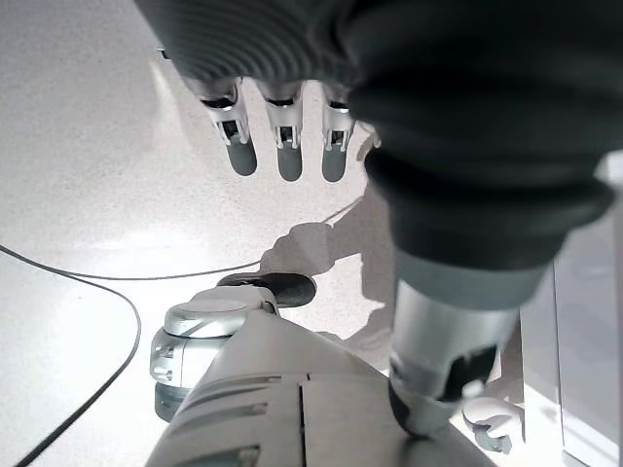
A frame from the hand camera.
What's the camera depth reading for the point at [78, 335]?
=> 57.6 cm
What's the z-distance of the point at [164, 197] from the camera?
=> 62.5 cm
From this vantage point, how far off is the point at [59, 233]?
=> 58.3 cm
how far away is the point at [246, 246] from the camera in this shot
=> 65.2 cm
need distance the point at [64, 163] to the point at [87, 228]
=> 13.3 cm
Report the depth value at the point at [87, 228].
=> 59.1 cm
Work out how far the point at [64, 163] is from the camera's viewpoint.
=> 59.3 cm
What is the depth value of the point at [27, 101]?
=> 59.1 cm
